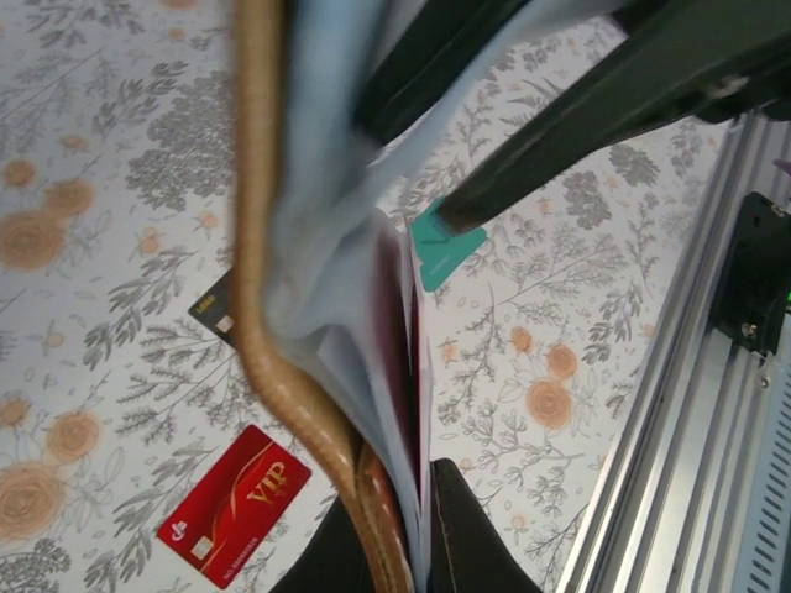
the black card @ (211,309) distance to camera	38 cm
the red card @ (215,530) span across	5 cm
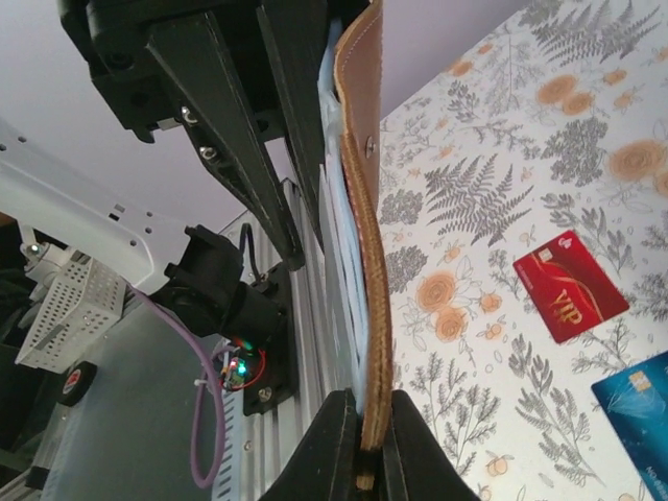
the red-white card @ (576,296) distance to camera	32 cm
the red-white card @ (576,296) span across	5 cm
